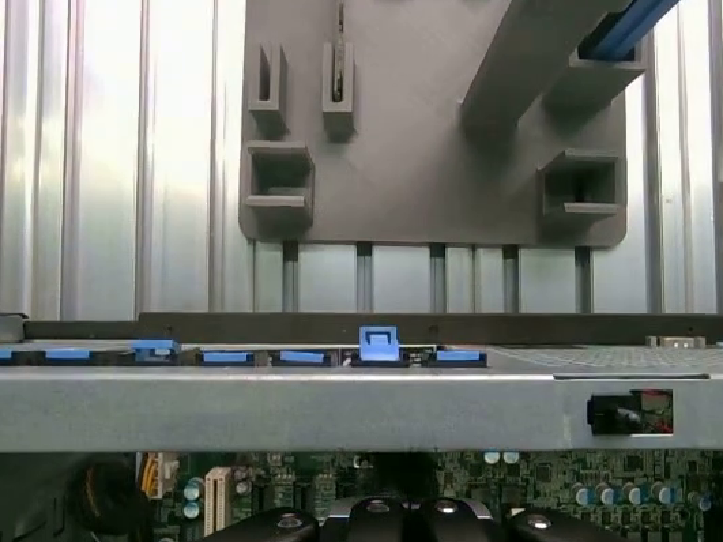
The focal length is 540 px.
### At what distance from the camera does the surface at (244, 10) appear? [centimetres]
About 30.5 centimetres

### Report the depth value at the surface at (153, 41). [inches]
About 11.9 inches

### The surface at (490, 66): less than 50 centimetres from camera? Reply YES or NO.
YES

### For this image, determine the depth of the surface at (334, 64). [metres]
About 0.275 metres

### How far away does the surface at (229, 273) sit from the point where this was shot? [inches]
About 11.4 inches

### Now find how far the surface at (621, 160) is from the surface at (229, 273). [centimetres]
About 20.5 centimetres

